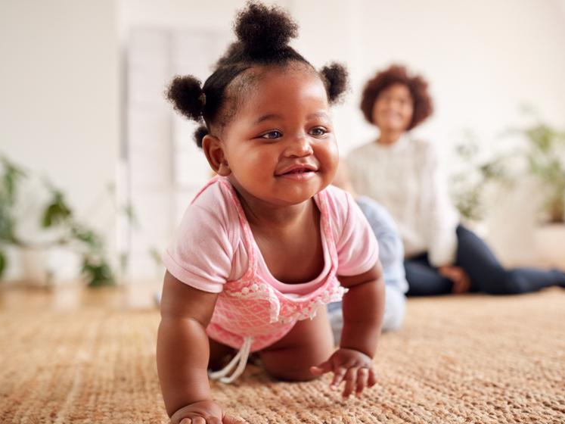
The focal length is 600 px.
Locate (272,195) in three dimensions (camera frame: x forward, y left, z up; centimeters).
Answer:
(81, 1, 2)

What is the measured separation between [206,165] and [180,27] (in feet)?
3.25

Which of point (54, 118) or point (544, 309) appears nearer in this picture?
point (544, 309)

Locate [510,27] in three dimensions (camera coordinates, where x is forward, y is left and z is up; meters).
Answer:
(4.72, -1.81, 1.47)

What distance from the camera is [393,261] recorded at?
5.15 feet

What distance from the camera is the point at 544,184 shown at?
436 cm

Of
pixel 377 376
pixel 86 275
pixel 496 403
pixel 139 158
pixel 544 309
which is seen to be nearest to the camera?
pixel 496 403

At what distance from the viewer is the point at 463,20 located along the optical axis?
4.68m

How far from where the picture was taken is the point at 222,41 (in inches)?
169

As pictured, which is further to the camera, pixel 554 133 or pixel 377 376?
pixel 554 133

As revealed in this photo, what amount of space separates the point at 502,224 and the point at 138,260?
2.78 m

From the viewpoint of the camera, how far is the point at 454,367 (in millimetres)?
1099

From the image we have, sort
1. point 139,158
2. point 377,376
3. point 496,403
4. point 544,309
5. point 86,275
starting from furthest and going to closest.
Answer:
point 139,158, point 86,275, point 544,309, point 377,376, point 496,403

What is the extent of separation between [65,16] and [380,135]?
94.2 inches

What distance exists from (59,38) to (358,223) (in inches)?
137

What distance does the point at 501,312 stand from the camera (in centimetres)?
187

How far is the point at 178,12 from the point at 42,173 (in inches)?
60.6

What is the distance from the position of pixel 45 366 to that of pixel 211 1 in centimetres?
371

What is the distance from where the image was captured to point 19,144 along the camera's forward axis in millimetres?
3824

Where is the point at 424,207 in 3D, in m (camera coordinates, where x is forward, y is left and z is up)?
(2.55, -0.61, 0.02)

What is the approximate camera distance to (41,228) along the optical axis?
368 cm

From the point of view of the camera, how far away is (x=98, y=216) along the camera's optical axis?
3.86 meters

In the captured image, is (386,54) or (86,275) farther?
(386,54)
